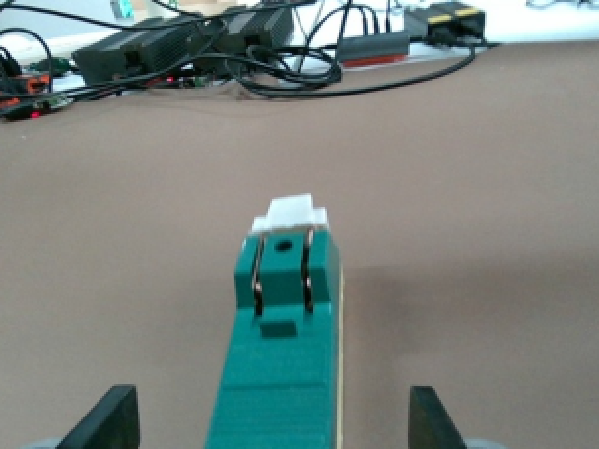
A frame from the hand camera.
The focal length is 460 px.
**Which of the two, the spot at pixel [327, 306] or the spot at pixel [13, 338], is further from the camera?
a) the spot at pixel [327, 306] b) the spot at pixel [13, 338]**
b

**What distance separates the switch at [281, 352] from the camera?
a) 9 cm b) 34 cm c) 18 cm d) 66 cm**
c

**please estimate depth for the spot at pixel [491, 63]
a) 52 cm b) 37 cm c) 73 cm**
a

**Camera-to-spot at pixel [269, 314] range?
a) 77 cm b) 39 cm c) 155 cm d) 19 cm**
d

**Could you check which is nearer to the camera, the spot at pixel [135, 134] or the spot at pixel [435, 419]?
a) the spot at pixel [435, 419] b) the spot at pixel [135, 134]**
a

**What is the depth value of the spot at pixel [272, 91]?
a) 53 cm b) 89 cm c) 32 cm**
a

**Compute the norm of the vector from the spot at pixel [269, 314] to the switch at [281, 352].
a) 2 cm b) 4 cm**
a

